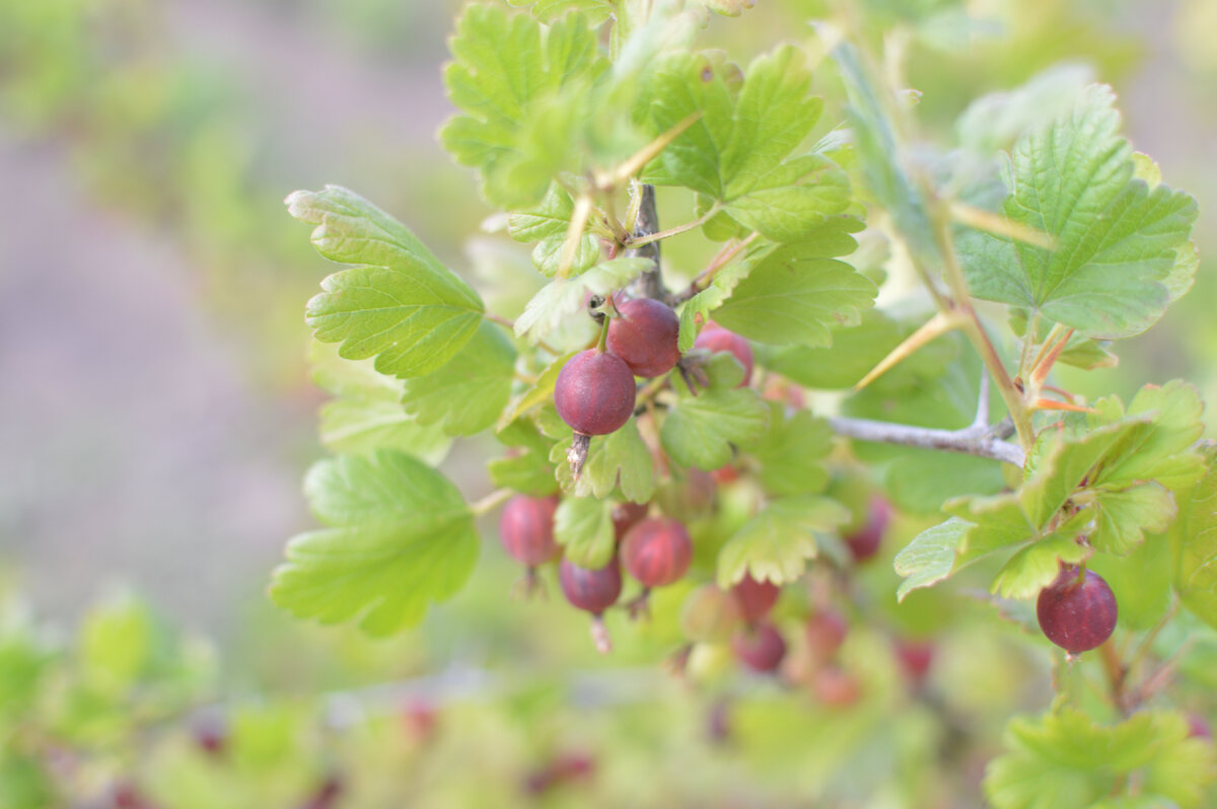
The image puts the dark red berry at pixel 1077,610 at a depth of 173 millimetres.
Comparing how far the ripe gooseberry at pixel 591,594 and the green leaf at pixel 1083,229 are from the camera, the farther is the ripe gooseberry.
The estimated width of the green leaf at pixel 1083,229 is 41 millimetres.
